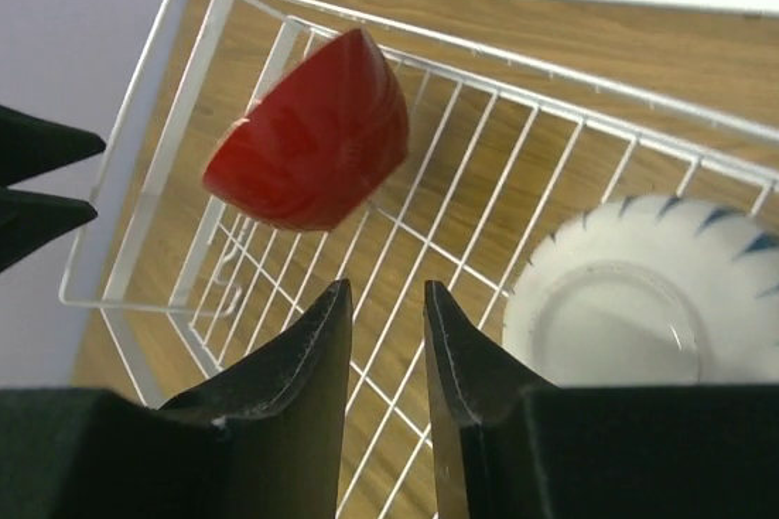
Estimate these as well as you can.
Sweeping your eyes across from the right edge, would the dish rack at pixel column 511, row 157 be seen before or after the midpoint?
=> Before
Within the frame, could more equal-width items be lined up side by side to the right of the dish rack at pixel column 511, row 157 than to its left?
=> No
